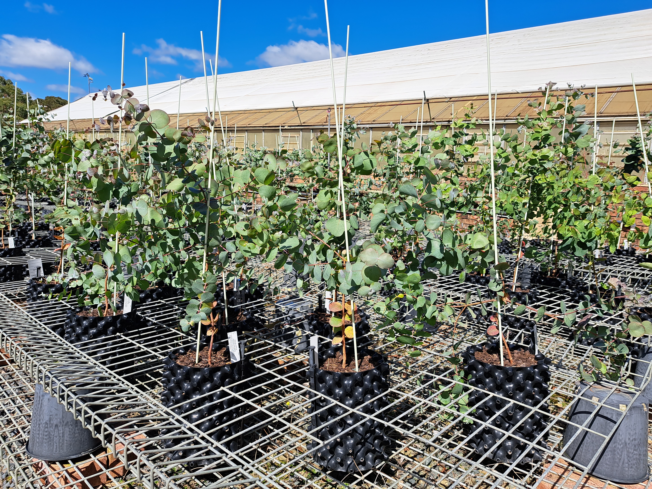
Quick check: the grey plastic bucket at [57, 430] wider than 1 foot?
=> no
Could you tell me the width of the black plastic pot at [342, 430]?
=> 0.7 feet
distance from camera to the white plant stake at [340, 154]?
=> 4.8 feet
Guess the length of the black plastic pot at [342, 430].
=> 1.1 feet
